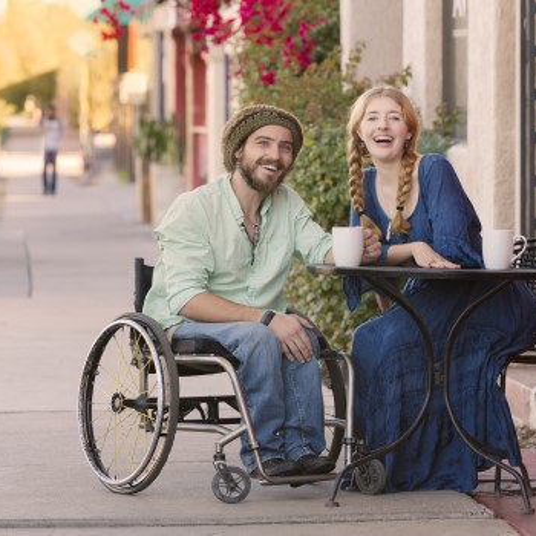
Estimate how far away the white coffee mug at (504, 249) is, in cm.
1020.0
